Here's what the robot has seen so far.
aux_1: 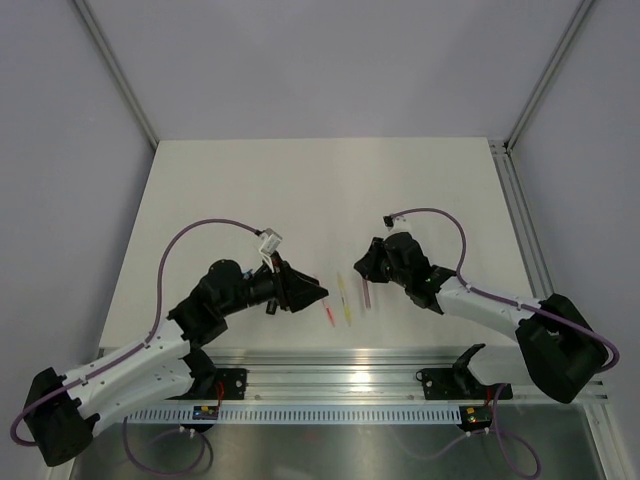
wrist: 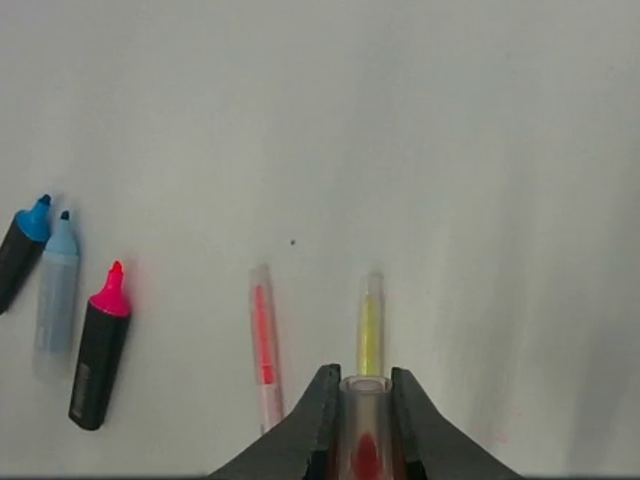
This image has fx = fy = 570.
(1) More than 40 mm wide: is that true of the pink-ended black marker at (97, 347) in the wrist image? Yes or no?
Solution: No.
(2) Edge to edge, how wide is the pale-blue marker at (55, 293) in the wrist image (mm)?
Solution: 23 mm.
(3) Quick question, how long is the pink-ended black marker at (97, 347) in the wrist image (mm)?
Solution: 99 mm.
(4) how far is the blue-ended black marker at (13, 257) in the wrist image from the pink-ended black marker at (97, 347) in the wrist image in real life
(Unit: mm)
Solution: 101 mm.
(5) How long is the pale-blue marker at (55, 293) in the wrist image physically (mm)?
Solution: 107 mm.
